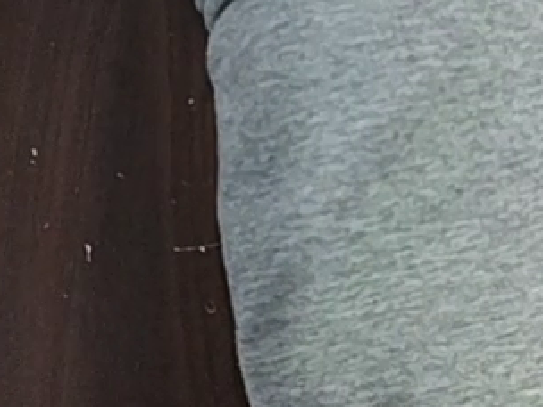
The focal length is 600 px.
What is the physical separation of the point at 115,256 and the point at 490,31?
0.13 metres

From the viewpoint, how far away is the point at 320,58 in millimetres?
142

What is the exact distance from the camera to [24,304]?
20.5 centimetres

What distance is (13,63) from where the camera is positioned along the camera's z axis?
230 mm

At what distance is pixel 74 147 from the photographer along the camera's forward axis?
8.08 inches

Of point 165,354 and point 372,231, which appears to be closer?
point 372,231

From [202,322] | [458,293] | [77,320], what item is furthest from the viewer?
[77,320]

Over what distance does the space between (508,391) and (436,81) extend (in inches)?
2.90

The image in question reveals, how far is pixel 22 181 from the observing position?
21.5cm

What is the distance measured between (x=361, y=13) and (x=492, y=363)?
0.09m

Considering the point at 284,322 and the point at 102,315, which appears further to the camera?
the point at 102,315

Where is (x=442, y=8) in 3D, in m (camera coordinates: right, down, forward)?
(0.041, -0.048, 0.136)

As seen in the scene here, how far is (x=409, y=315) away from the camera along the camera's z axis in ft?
0.43

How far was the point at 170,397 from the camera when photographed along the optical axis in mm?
173

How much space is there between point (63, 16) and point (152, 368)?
0.14 metres

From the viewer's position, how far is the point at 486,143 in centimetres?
13.2

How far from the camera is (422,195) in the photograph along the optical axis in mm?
135

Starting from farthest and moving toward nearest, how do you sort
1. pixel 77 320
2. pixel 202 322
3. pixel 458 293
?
1. pixel 77 320
2. pixel 202 322
3. pixel 458 293

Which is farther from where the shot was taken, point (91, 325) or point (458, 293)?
point (91, 325)

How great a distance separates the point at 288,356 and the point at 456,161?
2.34 inches

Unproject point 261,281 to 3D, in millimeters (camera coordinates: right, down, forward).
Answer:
(-2, 18, 141)

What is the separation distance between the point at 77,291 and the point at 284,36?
110mm

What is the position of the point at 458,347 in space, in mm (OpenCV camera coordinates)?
(40, 33, 127)
